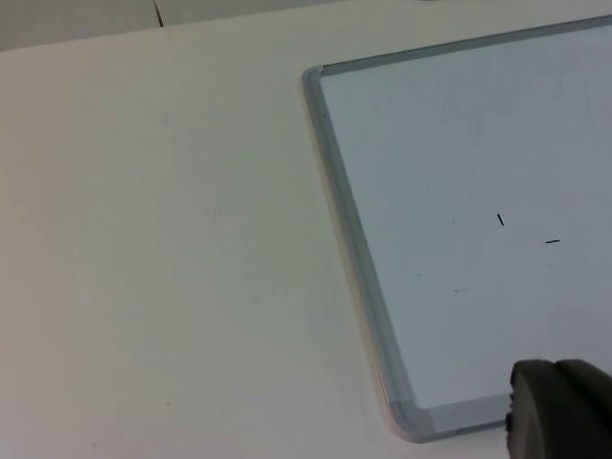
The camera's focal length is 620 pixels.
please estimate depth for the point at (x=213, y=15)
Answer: Estimated at 734 millimeters.
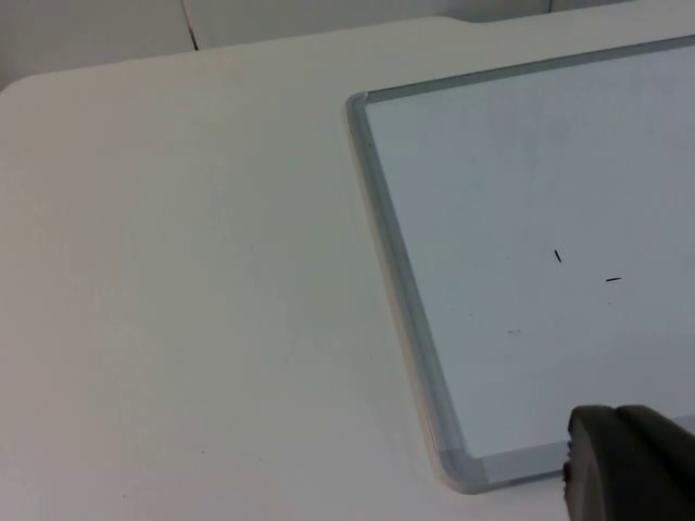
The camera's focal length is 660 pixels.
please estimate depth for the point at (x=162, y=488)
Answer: Estimated at 410 millimeters.
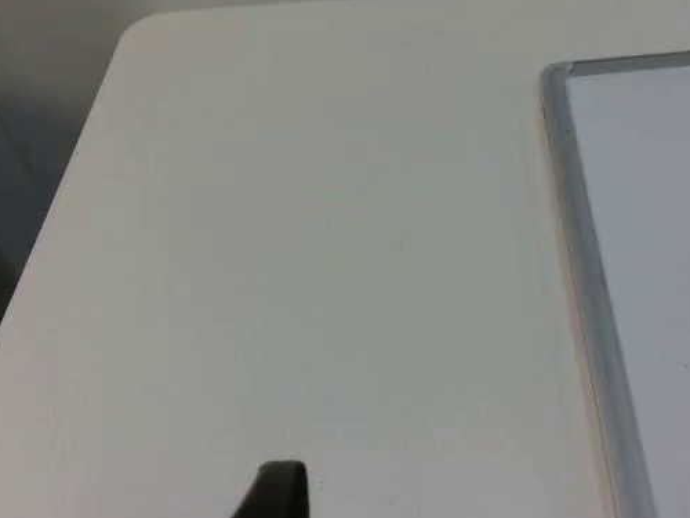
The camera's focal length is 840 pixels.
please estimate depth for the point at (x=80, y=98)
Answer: Estimated at 879 millimeters.
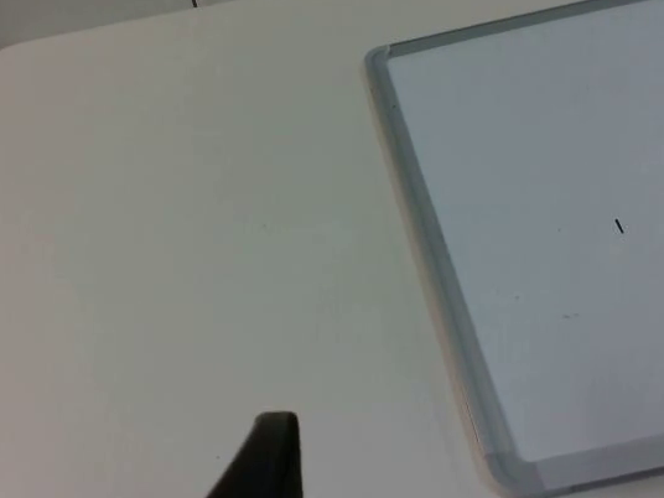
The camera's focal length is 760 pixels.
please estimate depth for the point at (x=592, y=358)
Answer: Estimated at 435 millimeters.
